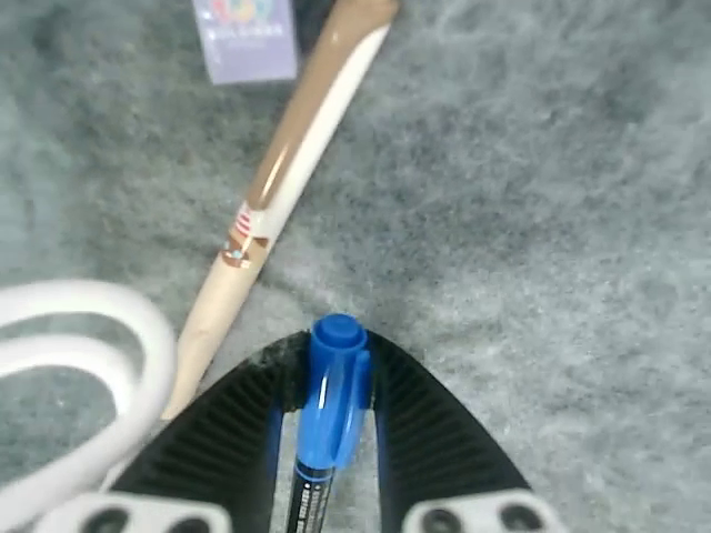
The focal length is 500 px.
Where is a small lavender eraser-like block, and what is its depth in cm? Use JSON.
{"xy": [246, 27], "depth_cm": 9.1}
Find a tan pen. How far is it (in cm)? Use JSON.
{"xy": [283, 167], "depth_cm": 11.0}
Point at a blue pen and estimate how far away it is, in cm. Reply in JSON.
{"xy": [331, 383], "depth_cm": 11.9}
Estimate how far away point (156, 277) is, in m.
0.137
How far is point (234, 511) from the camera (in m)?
0.079
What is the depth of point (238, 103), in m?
0.116
